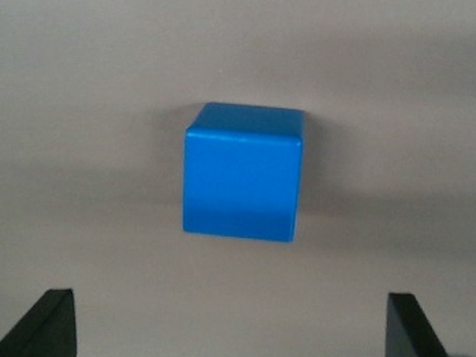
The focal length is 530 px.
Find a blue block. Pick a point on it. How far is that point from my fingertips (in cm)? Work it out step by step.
Where the fingertips would meet: at (236, 305), depth ≈ 16.4 cm
Blue block: at (242, 171), depth ≈ 22.8 cm
Forward = object depth − fingertip depth = 22.8 − 16.4 = 6.4 cm
Right of the fingertips ≈ -0.2 cm
Down from the fingertips ≈ -3.5 cm
Distance = √(forward² + right² + down²) = √(6.4² + (-0.2)² + (-3.5)²) = 7.3 cm
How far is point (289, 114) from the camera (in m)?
0.262
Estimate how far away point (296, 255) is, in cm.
29.2
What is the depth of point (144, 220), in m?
0.291
